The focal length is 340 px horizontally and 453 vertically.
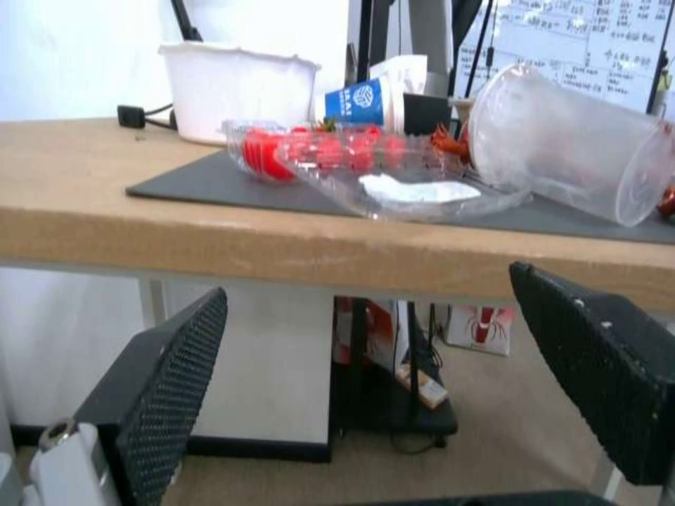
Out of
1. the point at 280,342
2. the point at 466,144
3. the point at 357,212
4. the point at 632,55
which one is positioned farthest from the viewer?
the point at 632,55

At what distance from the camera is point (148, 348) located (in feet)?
0.272

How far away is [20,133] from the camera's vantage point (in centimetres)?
39.4

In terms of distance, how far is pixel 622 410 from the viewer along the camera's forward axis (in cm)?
7.3

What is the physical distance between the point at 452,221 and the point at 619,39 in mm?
3166

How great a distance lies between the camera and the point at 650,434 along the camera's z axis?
67 millimetres

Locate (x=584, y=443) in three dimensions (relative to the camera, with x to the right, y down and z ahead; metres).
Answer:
(0.848, 0.472, 1.174)

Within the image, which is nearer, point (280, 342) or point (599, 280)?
point (599, 280)

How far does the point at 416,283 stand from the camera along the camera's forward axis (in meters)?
0.182

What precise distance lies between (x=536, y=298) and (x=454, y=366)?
58.06 inches

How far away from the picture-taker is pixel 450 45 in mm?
1188

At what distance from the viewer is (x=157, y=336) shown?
0.087 metres

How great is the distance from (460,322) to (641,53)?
228.8cm

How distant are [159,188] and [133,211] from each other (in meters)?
0.039

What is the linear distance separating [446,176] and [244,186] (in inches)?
7.11

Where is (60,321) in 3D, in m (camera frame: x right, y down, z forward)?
(-0.747, 0.121, 0.902)

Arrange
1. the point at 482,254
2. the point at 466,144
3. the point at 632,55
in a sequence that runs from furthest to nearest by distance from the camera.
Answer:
the point at 632,55 → the point at 466,144 → the point at 482,254

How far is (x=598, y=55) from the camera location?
2.434m

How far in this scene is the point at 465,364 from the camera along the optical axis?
1500 mm

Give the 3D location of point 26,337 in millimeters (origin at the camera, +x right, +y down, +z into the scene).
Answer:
(-850, 155, 912)

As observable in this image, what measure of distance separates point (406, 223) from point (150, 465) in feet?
0.519

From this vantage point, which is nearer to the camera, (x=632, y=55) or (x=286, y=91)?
(x=286, y=91)

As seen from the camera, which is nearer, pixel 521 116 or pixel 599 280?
pixel 599 280
